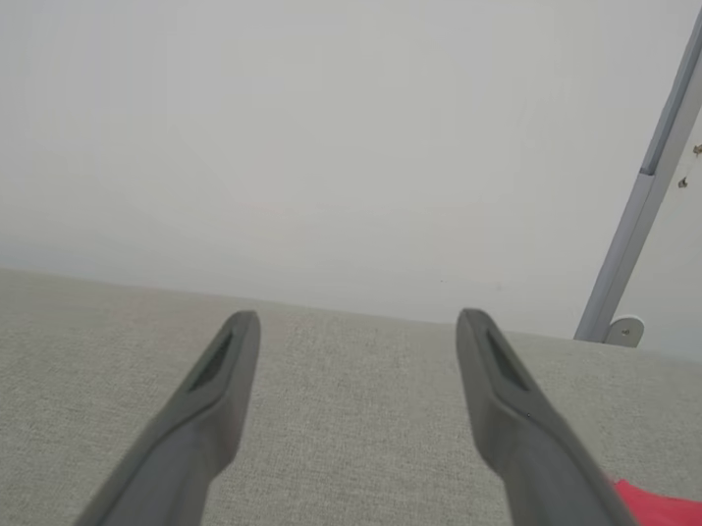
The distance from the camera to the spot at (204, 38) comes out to 44.1 cm.
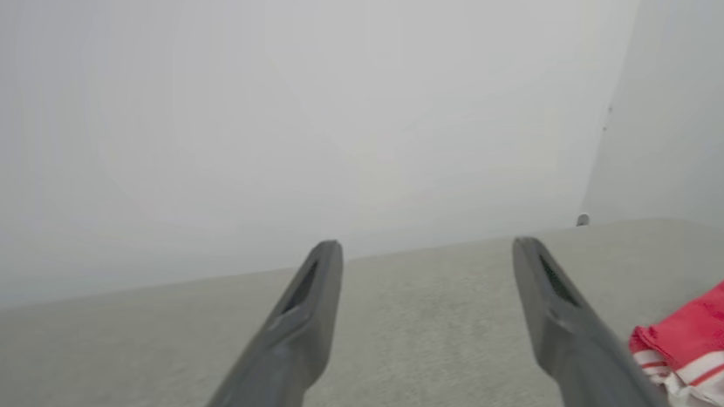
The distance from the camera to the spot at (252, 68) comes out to 47.3 cm.
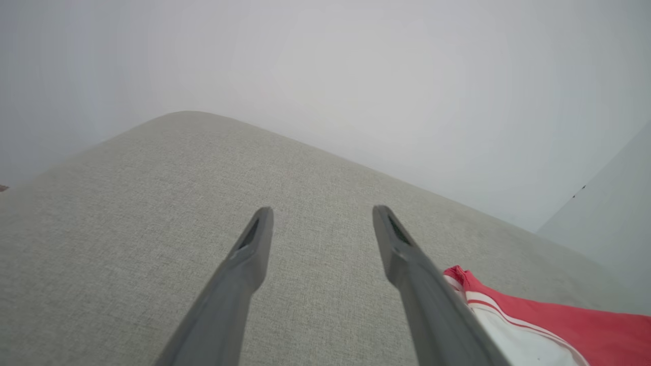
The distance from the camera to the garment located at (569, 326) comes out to 27.1 cm.
